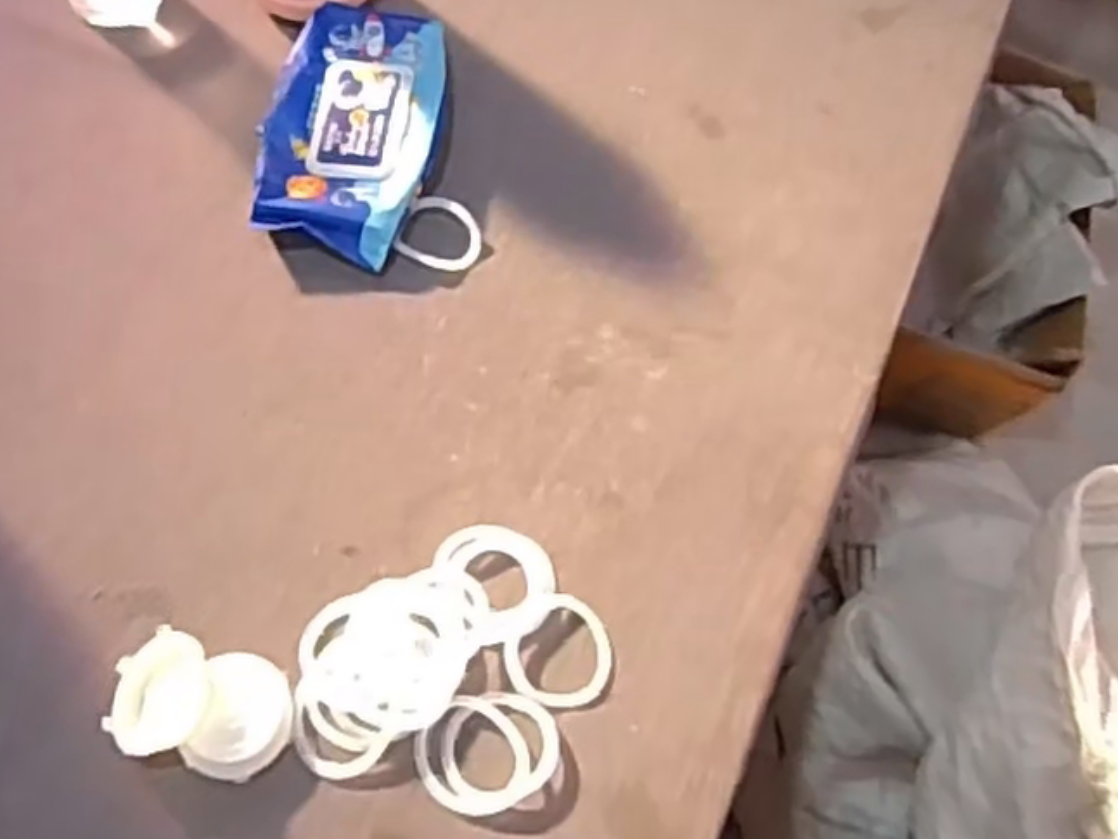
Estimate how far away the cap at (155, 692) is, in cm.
58.4
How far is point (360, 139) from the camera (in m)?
0.769
